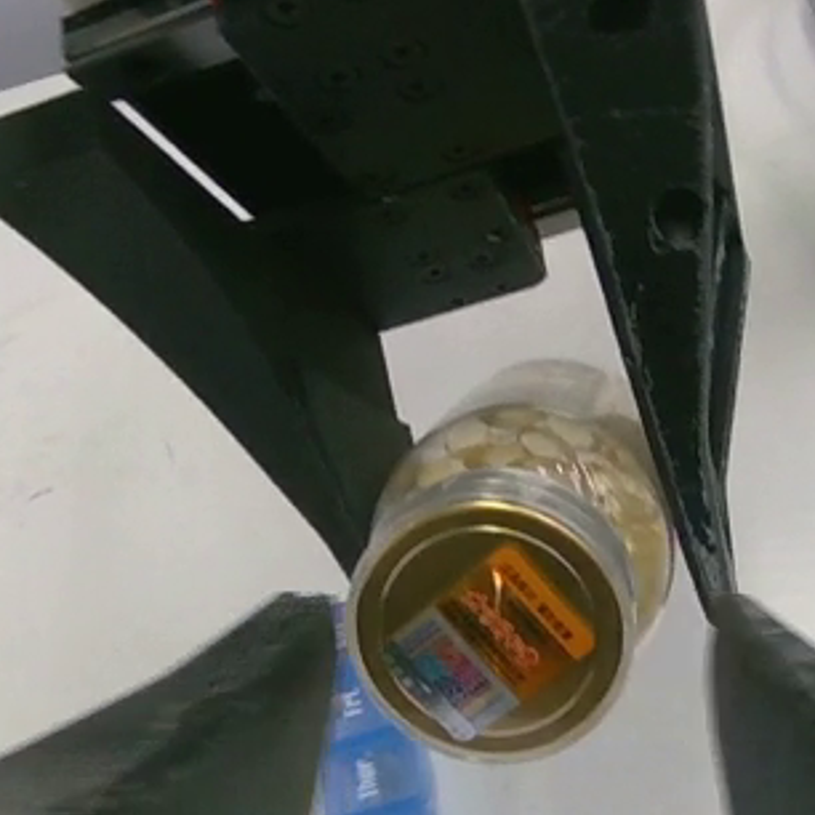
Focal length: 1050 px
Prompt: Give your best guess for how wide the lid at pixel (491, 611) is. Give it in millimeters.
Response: Best guess: 39 mm.

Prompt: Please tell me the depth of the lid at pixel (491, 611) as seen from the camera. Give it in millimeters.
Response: The lid at pixel (491, 611) sits about 140 mm away.

